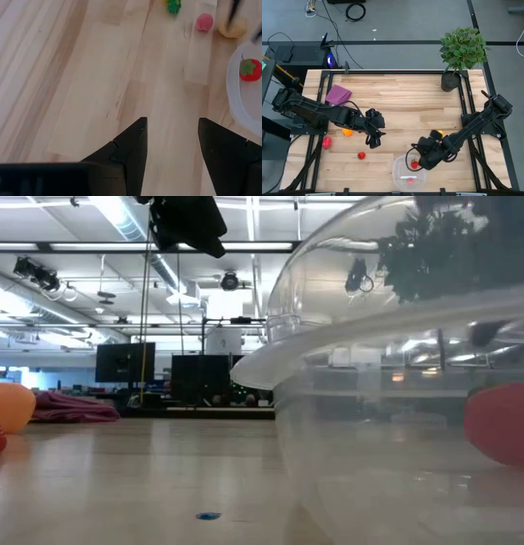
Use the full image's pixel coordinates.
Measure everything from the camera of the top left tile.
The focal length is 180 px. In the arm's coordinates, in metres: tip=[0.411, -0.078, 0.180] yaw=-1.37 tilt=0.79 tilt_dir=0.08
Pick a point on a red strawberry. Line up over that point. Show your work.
Red strawberry: pixel (250, 70)
Going straight down, the gripper lands at: (149, 159)
Error right in the image: about 0.165 m
Error up in the image: about 0.139 m
Image right, in the arm's axes = (cos(yaw), sin(yaw)) = (cos(-1.37), sin(-1.37)) = (0.199, -0.980)
Image up, in the arm's axes = (-sin(yaw), cos(yaw)) = (0.980, 0.199)
Move = error right * image right + error up * image up = 0.165 * (0.199, -0.980) + 0.139 * (0.980, 0.199) = (0.169, -0.134) m
Goal = tip + move = (0.411, -0.078) + (0.169, -0.134) = (0.580, -0.212) m
Length of the move = sqrt(0.169^2 + (-0.134)^2) = 0.216 m
Lined up to begin with (within 0.02 m)? 0.216 >= 0.02, so no
